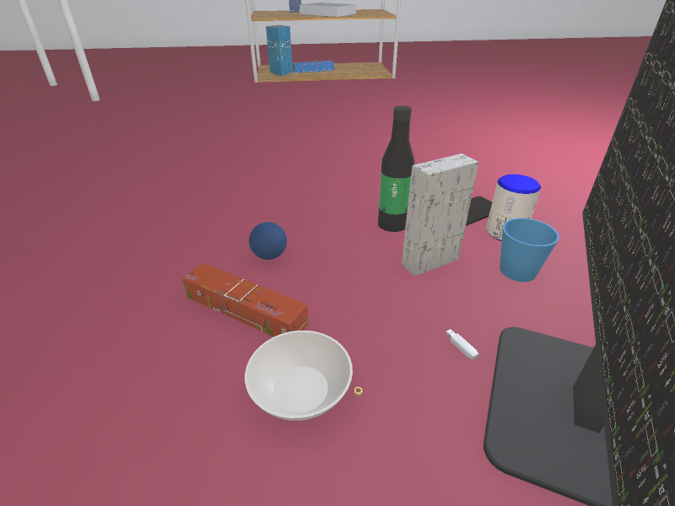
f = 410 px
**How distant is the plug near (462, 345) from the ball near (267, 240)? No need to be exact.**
0.35 m

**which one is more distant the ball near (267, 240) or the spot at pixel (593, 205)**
the ball near (267, 240)

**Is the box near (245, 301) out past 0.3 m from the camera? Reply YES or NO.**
YES

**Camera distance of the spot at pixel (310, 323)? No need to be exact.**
0.61 m

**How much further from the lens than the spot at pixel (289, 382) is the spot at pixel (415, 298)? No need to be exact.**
0.13 m

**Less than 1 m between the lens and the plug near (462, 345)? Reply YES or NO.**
YES

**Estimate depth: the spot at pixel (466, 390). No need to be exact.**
0.51 m

